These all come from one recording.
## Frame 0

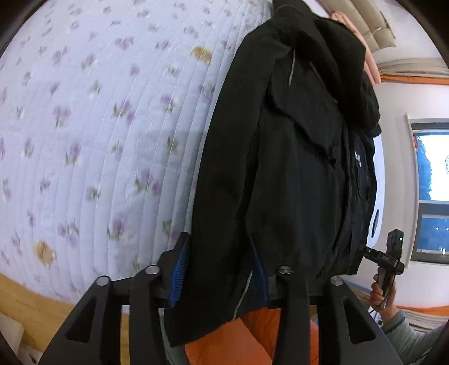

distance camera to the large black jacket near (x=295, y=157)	0.137m
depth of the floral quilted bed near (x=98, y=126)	0.079m
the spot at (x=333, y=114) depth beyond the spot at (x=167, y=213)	0.090m
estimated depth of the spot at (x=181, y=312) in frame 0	0.093m
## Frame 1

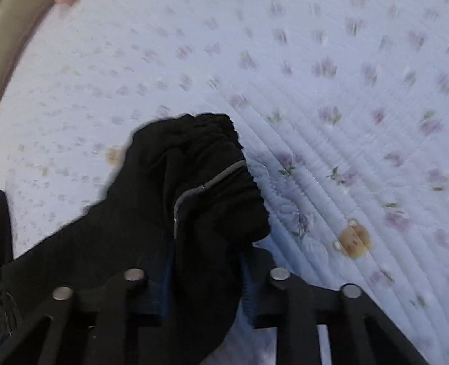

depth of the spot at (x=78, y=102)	0.297m
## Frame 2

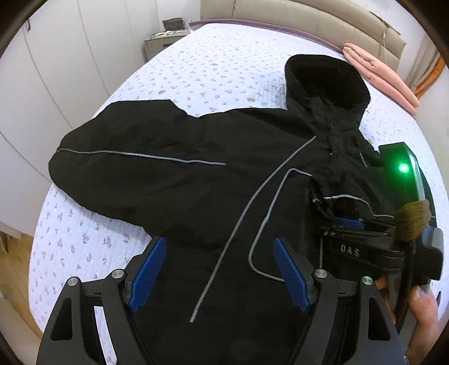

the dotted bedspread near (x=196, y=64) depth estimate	0.418m
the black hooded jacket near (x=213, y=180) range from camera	0.212m
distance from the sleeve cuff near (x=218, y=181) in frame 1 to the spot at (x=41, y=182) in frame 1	0.368m
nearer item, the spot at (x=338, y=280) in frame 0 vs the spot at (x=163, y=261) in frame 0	the spot at (x=338, y=280) in frame 0
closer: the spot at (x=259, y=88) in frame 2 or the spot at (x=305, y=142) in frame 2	the spot at (x=305, y=142) in frame 2
